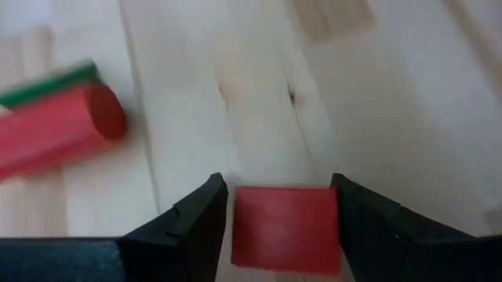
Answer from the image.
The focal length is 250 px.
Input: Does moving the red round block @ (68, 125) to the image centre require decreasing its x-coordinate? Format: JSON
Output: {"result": "no"}
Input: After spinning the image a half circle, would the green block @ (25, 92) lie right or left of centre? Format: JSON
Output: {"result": "right"}
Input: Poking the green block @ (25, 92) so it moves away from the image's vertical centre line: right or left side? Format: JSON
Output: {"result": "right"}
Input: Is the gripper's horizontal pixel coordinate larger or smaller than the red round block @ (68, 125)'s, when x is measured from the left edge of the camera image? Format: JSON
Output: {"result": "larger"}
